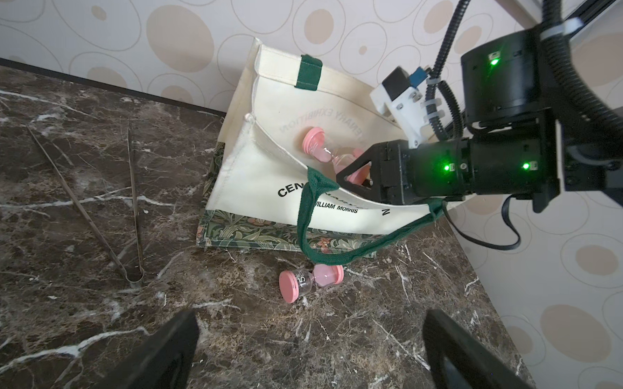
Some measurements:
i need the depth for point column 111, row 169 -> approx. 33.5 cm
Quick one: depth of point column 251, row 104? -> approx. 19.0 cm
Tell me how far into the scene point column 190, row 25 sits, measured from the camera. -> approx. 39.2 cm
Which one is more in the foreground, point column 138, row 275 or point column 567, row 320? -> point column 138, row 275
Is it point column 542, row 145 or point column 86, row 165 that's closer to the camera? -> point column 542, row 145
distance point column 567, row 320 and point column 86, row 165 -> approx. 95.6 cm
